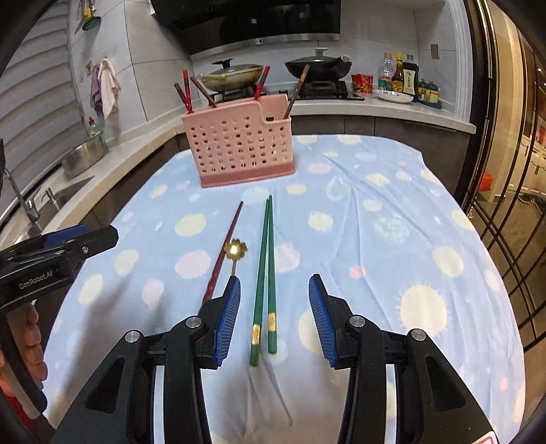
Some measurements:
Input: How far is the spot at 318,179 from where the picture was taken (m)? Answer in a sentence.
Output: The spot at 318,179 sits about 0.363 metres away.
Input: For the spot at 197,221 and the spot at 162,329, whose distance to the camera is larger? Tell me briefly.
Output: The spot at 197,221, I'd say.
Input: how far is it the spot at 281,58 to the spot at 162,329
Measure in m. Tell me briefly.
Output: Looks like 1.349 metres.
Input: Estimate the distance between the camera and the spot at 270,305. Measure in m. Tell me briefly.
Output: 0.198 metres from the camera.
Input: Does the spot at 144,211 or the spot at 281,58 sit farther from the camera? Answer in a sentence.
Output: The spot at 281,58 sits farther back.
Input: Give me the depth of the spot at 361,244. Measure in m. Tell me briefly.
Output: Roughly 0.241 metres.
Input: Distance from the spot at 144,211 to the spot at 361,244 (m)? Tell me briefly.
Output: Roughly 0.384 metres in a straight line.
